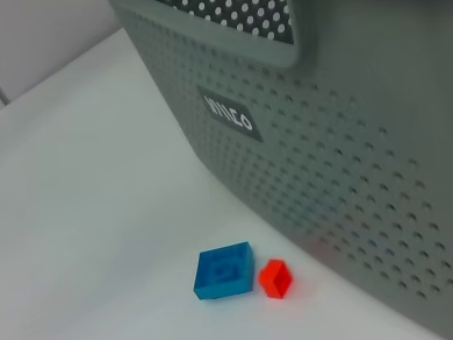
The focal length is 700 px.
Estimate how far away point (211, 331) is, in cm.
39.0
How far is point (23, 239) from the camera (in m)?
0.545
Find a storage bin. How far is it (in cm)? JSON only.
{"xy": [361, 98], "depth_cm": 23.0}
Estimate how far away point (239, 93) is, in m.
0.314
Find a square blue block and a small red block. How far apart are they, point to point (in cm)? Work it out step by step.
Square blue block: at (224, 268), depth: about 40.8 cm
Small red block: at (275, 278), depth: about 37.7 cm
Difference across the image: about 2.6 cm
Depth difference = 40.8 - 37.7 = 3.1 cm
Total distance = sqrt(difference across the image^2 + depth difference^2) = sqrt(2.6^2 + 3.1^2) = 4.0 cm
